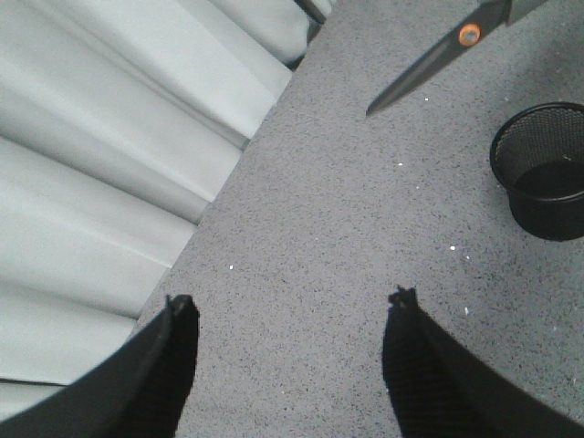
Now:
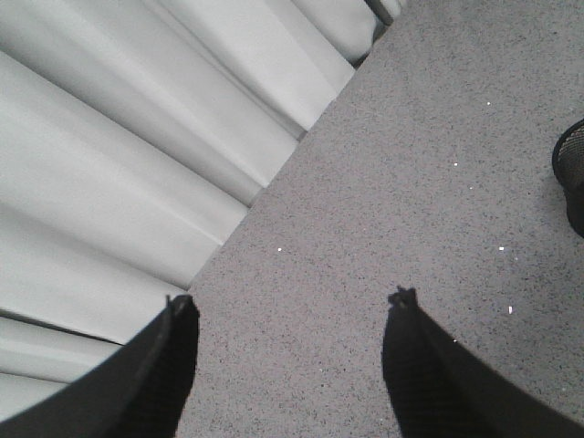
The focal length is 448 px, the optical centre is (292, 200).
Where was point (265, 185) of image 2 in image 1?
[212, 200]
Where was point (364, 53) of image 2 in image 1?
[300, 55]
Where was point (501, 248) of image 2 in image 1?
[452, 248]
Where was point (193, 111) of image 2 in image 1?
[121, 132]
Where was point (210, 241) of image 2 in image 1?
[157, 265]
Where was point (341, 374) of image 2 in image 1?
[304, 395]
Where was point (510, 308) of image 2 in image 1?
[466, 310]
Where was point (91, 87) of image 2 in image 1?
[0, 116]
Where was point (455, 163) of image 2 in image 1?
[400, 163]
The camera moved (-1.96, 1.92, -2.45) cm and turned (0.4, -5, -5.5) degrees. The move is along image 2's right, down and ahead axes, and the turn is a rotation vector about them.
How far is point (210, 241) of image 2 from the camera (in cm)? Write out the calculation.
In image 1: (157, 265)
Lens distortion: small
Without the rotation = (157, 265) rotated by (-0.4, 5, 5.5) degrees = (193, 256)
Shift in x = 193 - 210 = -17 px
Pixels from centre = 193 - 292 = -99 px
Depth = (focal length · move right - pixels from centre · move ahead) / shift = (448 · (-1.96) - (-99) · (-2.45)) / (-17) = (-878.08 - 242.55) / (-17) = -1120.63 / (-17) = 65.9 cm
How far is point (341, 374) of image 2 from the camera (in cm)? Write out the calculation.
In image 1: (304, 395)
Lens distortion: small
Without the rotation = (304, 395) rotated by (-0.4, 5, 5.5) degrees = (324, 402)
Shift in y = 402 - 374 = 28 px
Pixels from centre = 402 - 200 = 202 px
Depth = (focal length · move down - pixels from centre · move ahead) / shift = (448 · 1.92 - 202 · (-2.45)) / 28 = (860.16 - (-494.9)) / 28 = 1355.06 / 28 = 48.4 cm
